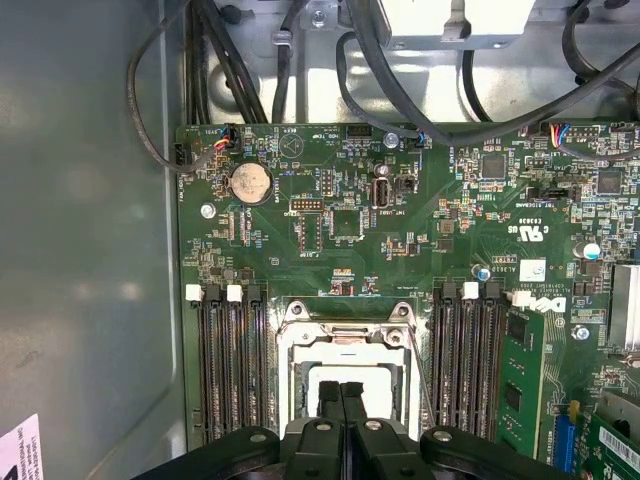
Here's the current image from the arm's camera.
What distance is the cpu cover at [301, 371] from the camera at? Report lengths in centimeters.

Looks like 21.1 cm.

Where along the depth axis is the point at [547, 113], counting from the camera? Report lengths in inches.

7.3 in.

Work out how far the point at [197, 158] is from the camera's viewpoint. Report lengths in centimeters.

About 20.6 cm from the camera.

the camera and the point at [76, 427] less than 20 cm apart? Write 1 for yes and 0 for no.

1

